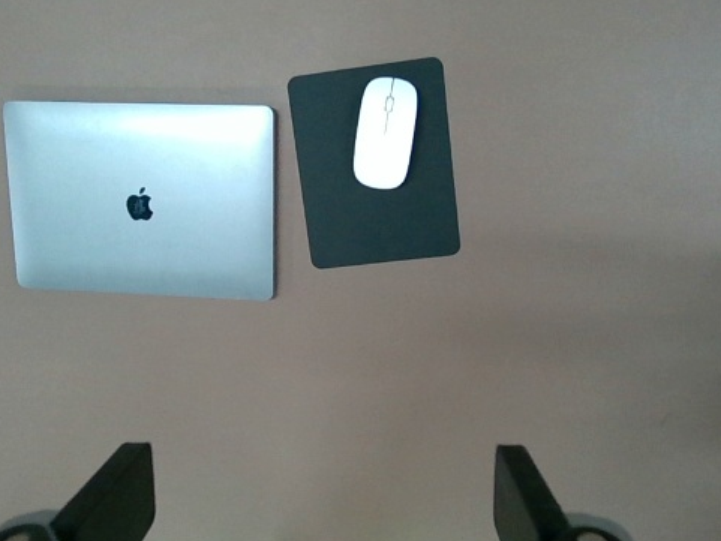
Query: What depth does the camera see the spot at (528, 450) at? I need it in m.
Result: 0.670
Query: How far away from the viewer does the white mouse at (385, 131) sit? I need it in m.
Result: 0.592
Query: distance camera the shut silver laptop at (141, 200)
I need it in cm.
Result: 64.0
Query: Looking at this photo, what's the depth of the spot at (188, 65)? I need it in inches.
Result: 24.1
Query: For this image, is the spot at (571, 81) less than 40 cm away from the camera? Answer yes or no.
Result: no
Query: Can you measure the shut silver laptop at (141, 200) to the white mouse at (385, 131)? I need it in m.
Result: 0.280
